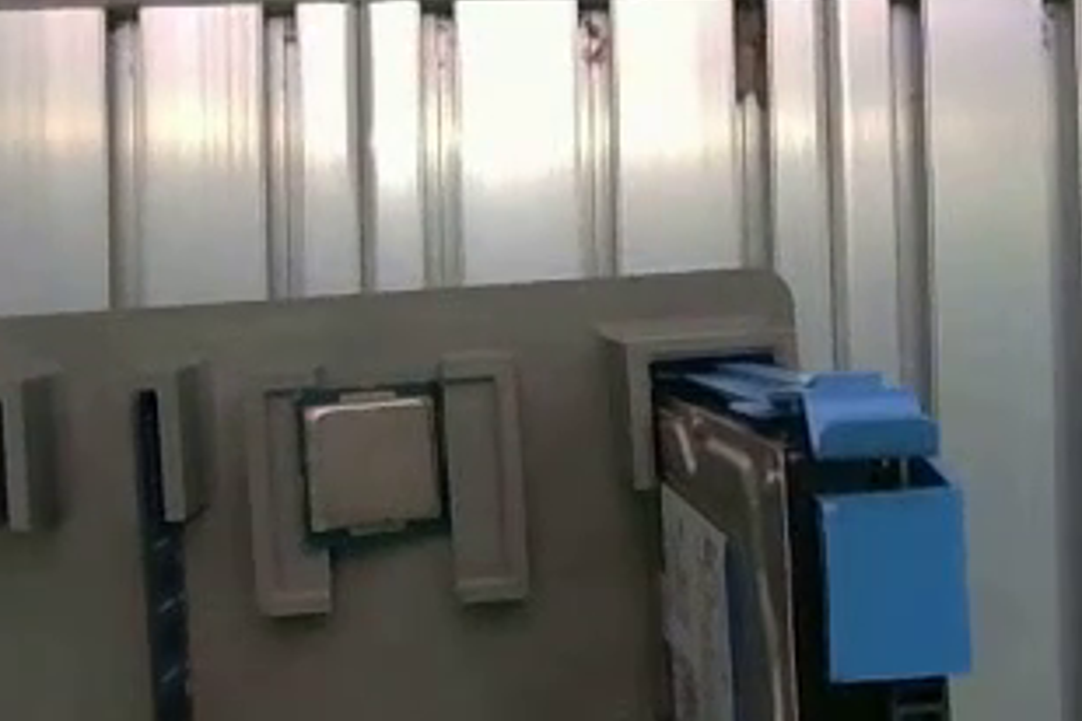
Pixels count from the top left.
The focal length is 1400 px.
Q: After a top-bottom mirror of this image, would the small square chip at (362, 453) sit in the right or left half? Answer in JSON.
A: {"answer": "left"}
Q: Splitting the photo down the middle, which half would be wrong to throw away if the small square chip at (362, 453) is needed, left or right? Answer in JSON.
A: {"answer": "left"}
